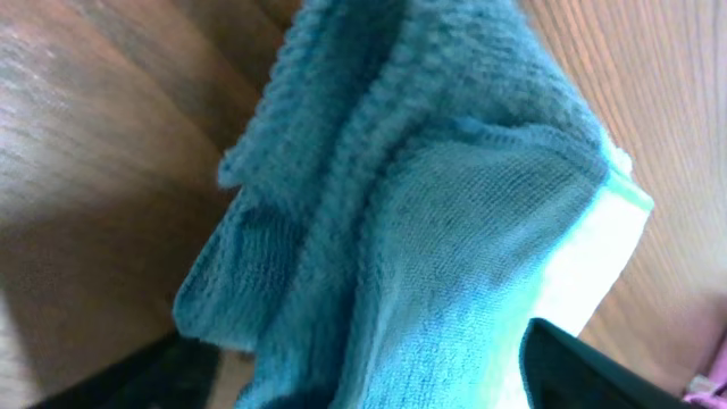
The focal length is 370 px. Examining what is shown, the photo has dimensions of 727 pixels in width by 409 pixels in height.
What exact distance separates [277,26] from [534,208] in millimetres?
73

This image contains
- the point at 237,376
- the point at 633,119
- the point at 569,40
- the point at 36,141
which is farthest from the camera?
the point at 633,119

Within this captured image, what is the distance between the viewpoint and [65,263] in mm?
76

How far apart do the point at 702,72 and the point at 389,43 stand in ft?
0.832

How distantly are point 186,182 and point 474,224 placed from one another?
0.216 ft

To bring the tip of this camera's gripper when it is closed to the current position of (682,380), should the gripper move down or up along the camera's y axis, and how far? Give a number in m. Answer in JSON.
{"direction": "down", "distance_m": 0.182}

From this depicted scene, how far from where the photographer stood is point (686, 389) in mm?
461

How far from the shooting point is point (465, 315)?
0.086 metres

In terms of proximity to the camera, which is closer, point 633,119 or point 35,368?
point 35,368

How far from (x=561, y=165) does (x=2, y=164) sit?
0.113 metres

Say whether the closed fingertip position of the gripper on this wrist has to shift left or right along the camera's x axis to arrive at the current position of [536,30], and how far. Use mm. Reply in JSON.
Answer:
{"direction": "right", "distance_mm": 63}

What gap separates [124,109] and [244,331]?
5.2 centimetres

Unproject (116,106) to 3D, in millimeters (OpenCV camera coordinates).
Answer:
(-50, -20, 73)

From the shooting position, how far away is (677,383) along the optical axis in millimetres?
441

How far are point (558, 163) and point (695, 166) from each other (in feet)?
0.879

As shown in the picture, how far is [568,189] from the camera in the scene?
8.6 centimetres

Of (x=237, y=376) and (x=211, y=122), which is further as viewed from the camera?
(x=237, y=376)

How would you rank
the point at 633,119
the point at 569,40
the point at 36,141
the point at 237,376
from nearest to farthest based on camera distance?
1. the point at 36,141
2. the point at 237,376
3. the point at 569,40
4. the point at 633,119

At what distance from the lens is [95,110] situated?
0.072m

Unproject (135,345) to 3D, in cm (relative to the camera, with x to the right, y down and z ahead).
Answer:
(-5.6, 3.4, 8.8)

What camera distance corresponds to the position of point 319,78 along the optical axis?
78mm

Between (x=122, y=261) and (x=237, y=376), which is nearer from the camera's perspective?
(x=122, y=261)

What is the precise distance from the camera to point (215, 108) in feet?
0.273

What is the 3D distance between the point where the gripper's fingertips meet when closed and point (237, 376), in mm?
41

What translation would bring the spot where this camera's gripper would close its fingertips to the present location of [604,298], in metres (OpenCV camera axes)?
(0.158, 0.028, 0.146)

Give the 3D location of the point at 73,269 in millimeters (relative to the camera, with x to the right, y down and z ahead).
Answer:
(-62, 14, 77)

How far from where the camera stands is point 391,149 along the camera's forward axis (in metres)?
0.080
